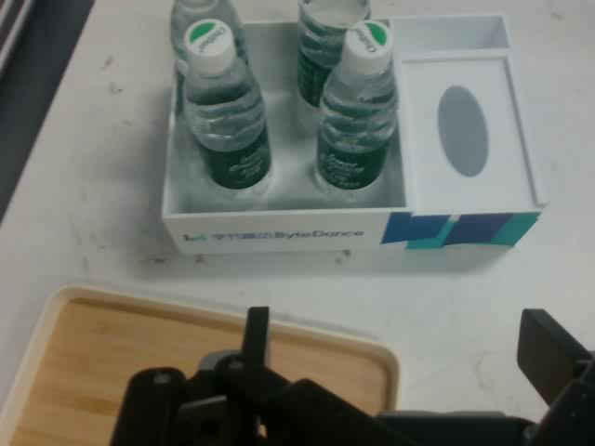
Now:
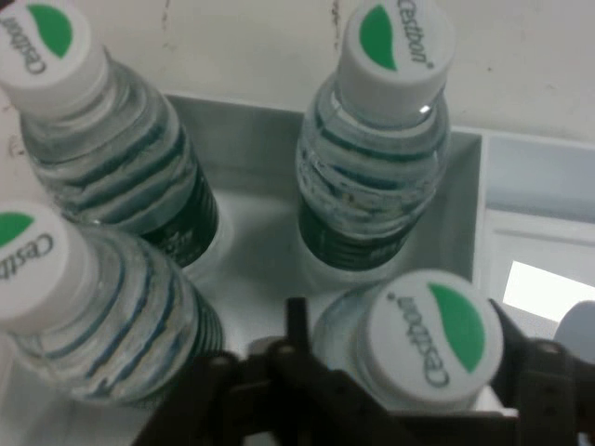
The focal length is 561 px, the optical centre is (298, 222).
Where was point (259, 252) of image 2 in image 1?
[279, 119]
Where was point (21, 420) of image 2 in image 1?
[178, 191]
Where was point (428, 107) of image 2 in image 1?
out of view
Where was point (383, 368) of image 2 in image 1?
[354, 50]
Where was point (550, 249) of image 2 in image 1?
[432, 65]
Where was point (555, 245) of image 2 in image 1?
[434, 63]
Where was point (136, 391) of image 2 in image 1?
[246, 135]
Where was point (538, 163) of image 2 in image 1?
[423, 33]
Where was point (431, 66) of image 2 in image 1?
out of view
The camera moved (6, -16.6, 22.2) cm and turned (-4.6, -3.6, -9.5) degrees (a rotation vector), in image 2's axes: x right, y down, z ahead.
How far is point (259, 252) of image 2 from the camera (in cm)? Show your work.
Same point in image 1: (279, 119)
Lens distortion: small
With the camera's turn undone = (279, 119) rotated by (4.6, 3.6, 9.5) degrees = (335, 73)
Disparity in y = 73 − 252 = -179 px
Pixels from centre = 73 − 222 = -149 px
Depth = (focal length × move down − pixels from centre × move ahead) ÷ disparity = (561 × (-16.6) − (-149) × 22.2) ÷ (-179) = (-9312.6 − (-3307.8)) ÷ (-179) = -6004.8 ÷ (-179) = 33.5 cm
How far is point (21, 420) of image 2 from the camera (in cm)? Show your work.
Same point in image 1: (178, 191)
Lens distortion: small
With the camera's turn undone = (178, 191) rotated by (4.6, 3.6, 9.5) degrees = (224, 130)
Disparity in y = 130 − 420 = -290 px
Pixels from centre = 130 − 222 = -92 px
Depth = (focal length × move down − pixels from centre × move ahead) ÷ disparity = (561 × (-16.6) − (-92) × 22.2) ÷ (-290) = (-9312.6 − (-2042.4)) ÷ (-290) = -7270.2 ÷ (-290) = 25.1 cm
